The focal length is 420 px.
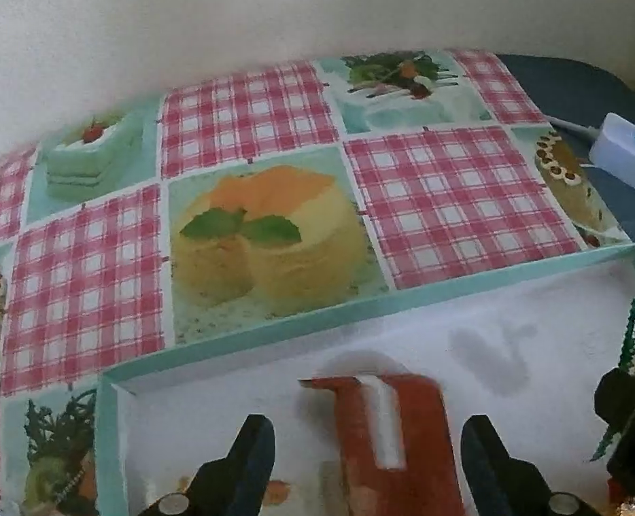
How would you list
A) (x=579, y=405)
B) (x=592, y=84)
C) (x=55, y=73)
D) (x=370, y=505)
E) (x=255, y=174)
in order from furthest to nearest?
(x=592, y=84), (x=55, y=73), (x=255, y=174), (x=579, y=405), (x=370, y=505)

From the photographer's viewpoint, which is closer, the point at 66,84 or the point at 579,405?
the point at 579,405

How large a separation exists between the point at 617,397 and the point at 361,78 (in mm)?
277

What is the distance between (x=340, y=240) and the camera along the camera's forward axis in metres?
0.227

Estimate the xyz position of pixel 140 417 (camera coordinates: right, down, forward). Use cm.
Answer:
(-8.3, 7.0, 17.1)

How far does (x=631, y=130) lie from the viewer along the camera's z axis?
24.9cm

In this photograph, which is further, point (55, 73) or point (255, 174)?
point (55, 73)

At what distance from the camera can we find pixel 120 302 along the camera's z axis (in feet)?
0.703

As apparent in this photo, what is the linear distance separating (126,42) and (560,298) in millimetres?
361

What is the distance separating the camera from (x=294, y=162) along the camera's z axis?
0.259m

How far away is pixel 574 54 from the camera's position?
0.356 meters

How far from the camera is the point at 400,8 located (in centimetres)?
31.1

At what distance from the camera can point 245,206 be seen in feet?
0.796

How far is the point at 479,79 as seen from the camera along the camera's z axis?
0.306 m

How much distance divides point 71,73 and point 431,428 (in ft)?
1.220

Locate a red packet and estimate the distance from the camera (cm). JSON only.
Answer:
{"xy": [398, 463], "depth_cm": 13.4}

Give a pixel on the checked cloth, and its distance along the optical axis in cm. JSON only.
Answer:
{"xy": [449, 198], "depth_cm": 24.1}

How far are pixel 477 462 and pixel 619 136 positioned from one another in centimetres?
28.2

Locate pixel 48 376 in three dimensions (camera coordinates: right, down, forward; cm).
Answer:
(-15.2, 5.9, 19.2)
